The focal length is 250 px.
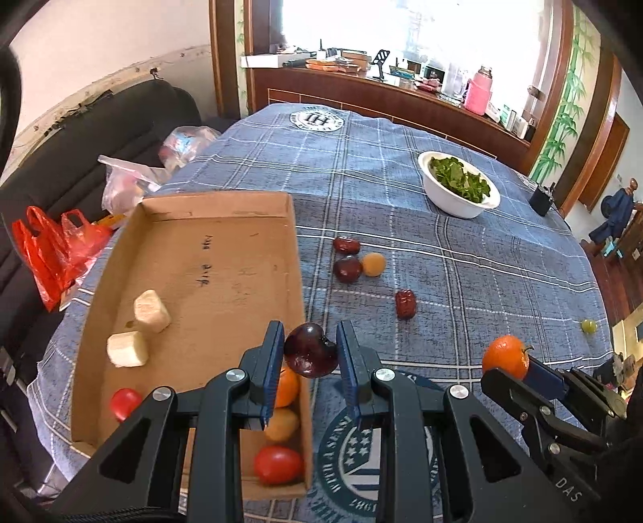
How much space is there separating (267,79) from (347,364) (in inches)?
45.78

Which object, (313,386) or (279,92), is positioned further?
(279,92)

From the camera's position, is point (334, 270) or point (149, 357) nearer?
point (149, 357)

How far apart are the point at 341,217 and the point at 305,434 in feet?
0.83

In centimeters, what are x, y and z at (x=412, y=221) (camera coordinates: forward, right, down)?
(31.3, 14.1, -5.7)

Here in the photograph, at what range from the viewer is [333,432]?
0.531 ft

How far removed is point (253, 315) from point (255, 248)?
3.25 inches

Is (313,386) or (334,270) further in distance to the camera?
(334,270)

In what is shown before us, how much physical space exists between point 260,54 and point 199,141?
497 mm

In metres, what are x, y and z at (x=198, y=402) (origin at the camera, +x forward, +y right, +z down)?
(0.069, -0.037, 0.047)

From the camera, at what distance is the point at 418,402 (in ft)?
0.20

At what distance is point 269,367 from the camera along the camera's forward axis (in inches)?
3.37

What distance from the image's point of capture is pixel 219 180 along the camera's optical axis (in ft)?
1.15

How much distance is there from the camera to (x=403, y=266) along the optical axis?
0.887 feet

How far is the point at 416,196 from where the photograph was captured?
362mm

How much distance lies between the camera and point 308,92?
801 millimetres

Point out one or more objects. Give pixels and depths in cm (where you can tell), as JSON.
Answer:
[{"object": "yellow fruit", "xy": [374, 264], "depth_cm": 24.8}, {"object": "cardboard tray", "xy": [225, 257], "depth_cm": 25.9}, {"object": "green grape", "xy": [589, 325]}, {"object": "blue checked tablecloth", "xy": [462, 281], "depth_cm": 25.8}, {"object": "dark red plum", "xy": [310, 351], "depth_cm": 11.2}, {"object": "yellowish fruit", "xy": [281, 425], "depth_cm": 14.9}]

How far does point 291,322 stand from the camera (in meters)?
0.22
